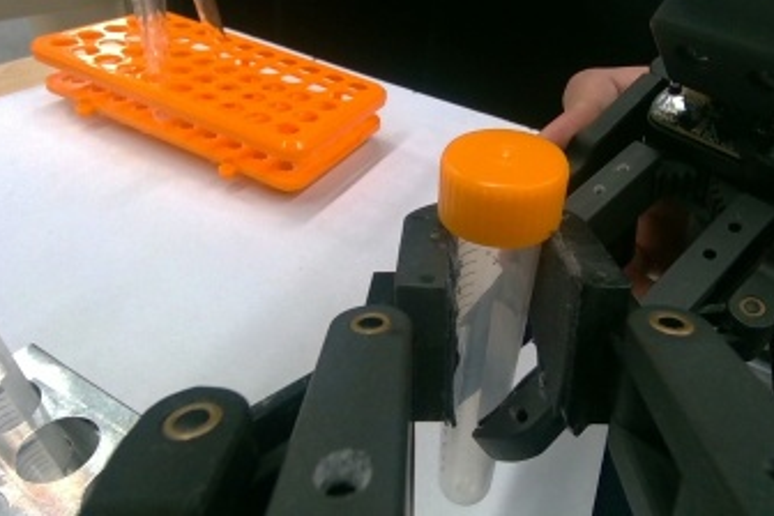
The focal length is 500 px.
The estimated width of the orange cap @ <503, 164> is 21 millimeters.
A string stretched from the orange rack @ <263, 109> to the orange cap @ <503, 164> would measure 299 millimeters.
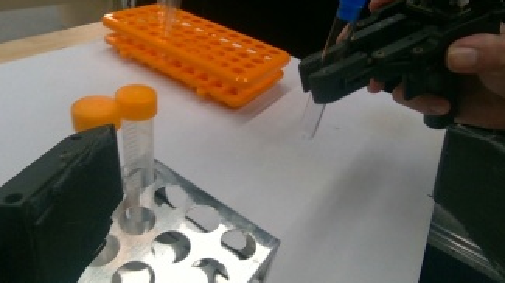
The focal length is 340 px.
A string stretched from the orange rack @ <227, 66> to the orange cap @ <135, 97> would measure 247 millimeters.
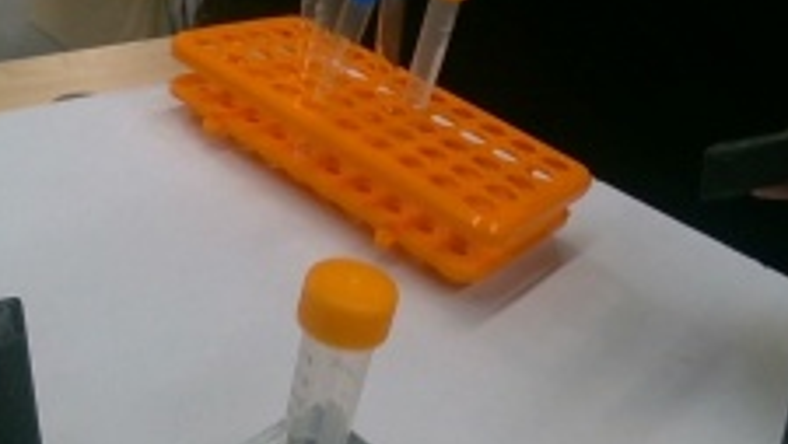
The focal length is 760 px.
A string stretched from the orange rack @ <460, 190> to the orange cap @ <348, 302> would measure 245 millimeters.
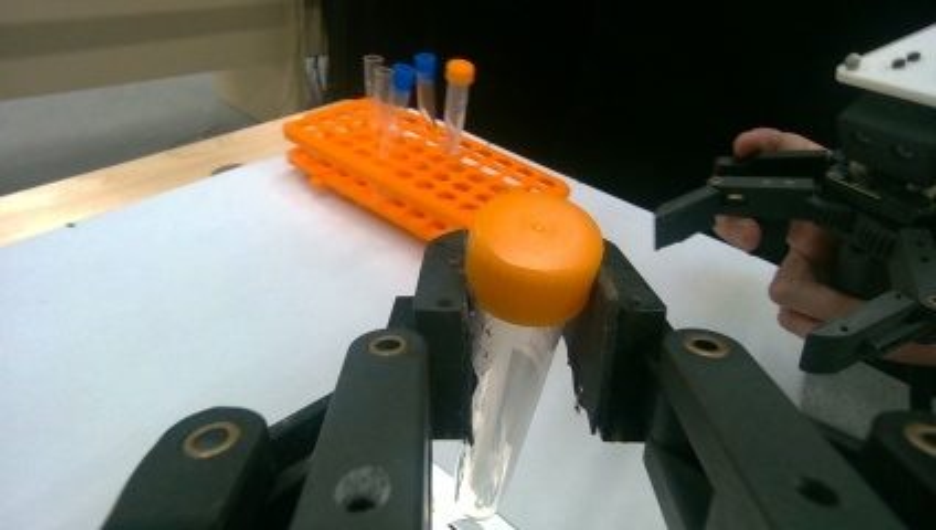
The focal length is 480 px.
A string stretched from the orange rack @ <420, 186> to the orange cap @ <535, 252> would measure 317 millimeters.
